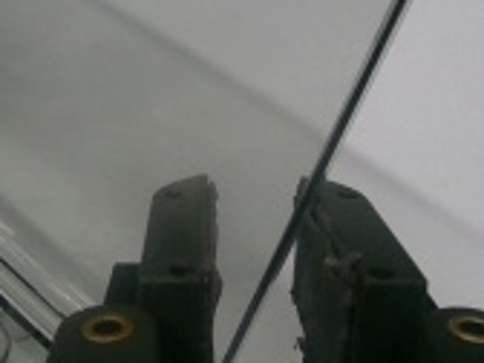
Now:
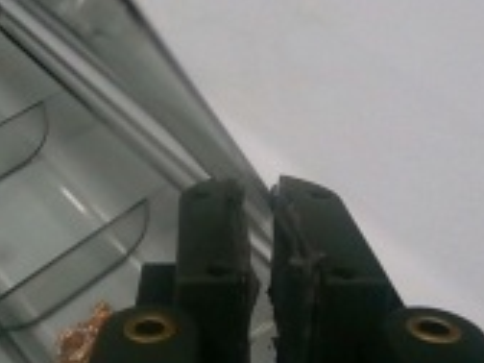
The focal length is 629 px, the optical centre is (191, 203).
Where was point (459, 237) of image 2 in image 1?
hidden
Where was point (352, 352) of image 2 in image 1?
on the gripper
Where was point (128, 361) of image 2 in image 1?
on the gripper
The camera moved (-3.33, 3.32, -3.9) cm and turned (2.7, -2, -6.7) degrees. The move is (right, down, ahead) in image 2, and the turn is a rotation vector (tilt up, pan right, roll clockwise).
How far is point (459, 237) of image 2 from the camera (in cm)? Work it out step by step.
Match in image 1: hidden, so can't triangulate
Estimated depth ≈ 22.8 cm
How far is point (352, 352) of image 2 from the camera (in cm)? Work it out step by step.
Match in image 1: it moves with the camera, so can't triangulate
Estimated depth ≈ 8.0 cm
